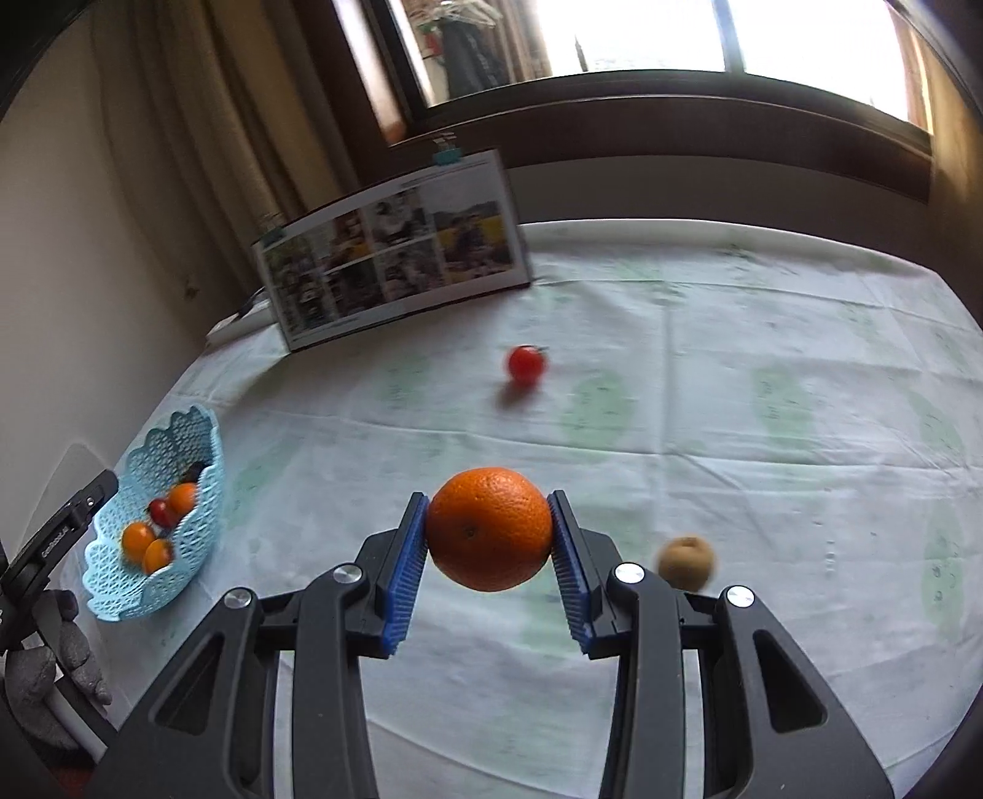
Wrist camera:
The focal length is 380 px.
(1) Can I get the width of the red cherry tomato near 527,362?
A) 12mm
B) 6mm
C) 3mm
D) 25mm
Solution: D
(2) The orange near 489,525 — depth?
A) 62mm
B) 95mm
C) 40mm
Solution: B
(3) Can you tell how far the light blue lattice basket is from the camera?
A) 1049mm
B) 436mm
C) 281mm
D) 676mm
Solution: C
(4) Which is the far one, the clipped photo board or the red cherry tomato near 527,362?
A) the red cherry tomato
B) the clipped photo board
Solution: B
